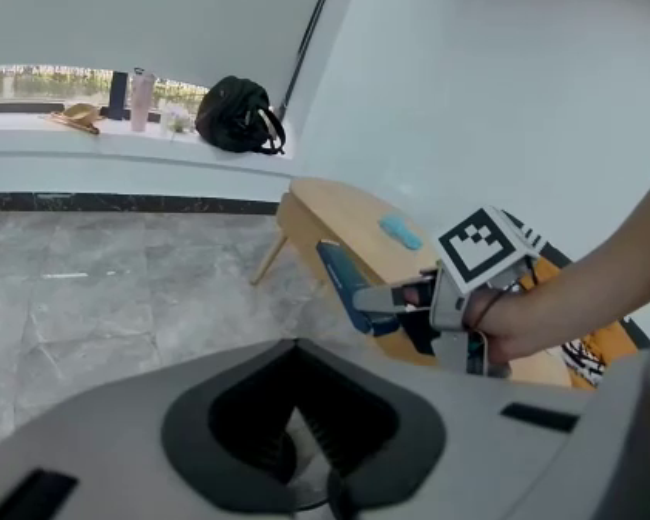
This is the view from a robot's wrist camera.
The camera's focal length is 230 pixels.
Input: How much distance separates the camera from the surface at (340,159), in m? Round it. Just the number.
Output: 1.44
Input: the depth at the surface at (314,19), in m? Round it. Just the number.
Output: 0.90
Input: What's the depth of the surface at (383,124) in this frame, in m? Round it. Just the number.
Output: 1.43
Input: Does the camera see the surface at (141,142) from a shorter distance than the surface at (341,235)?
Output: No
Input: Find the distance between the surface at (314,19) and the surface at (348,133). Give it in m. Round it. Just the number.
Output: 0.71
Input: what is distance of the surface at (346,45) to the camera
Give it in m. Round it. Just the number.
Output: 0.92
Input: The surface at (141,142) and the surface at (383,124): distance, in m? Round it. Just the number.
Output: 1.45
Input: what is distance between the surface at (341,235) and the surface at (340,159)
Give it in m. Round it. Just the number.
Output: 1.09
